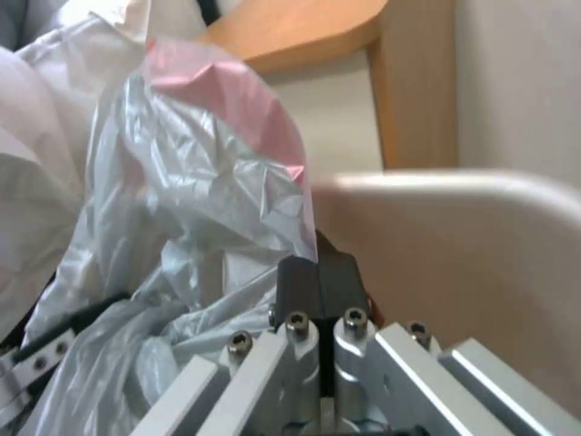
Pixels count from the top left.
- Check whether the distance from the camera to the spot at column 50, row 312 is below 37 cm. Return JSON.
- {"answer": true}
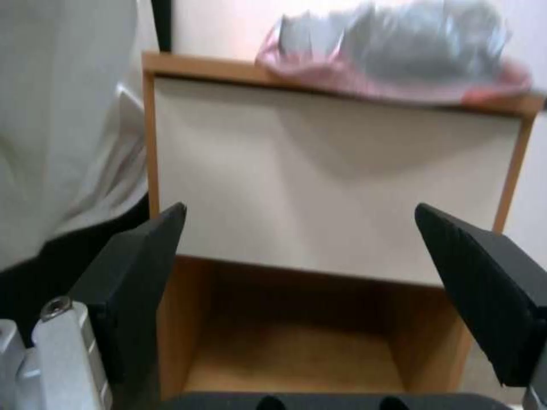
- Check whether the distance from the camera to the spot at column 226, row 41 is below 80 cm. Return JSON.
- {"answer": true}
